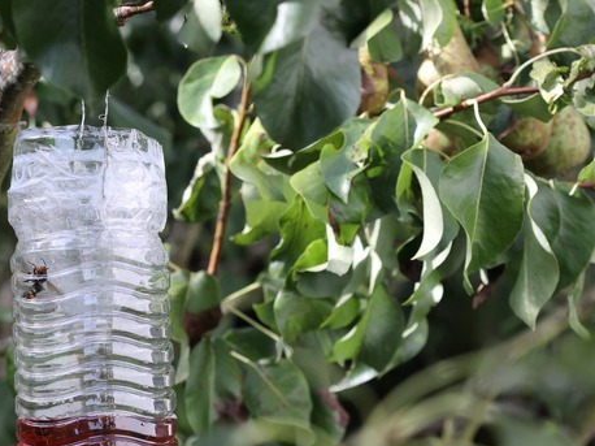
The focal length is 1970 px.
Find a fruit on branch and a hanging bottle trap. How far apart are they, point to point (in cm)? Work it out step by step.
Fruit on branch: pixel (563, 144), depth ≈ 112.7 cm
Hanging bottle trap: pixel (90, 321), depth ≈ 112.3 cm
Difference in the image plane ≈ 28.8 cm
Depth difference = 112.7 - 112.3 = 0.4 cm
Straight-line distance = √(difference in the image plane² + depth difference²) = √(28.8² + 0.4²) = 28.8 cm
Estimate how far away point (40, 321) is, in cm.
113.8
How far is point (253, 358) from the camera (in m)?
1.184
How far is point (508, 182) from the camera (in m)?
0.986
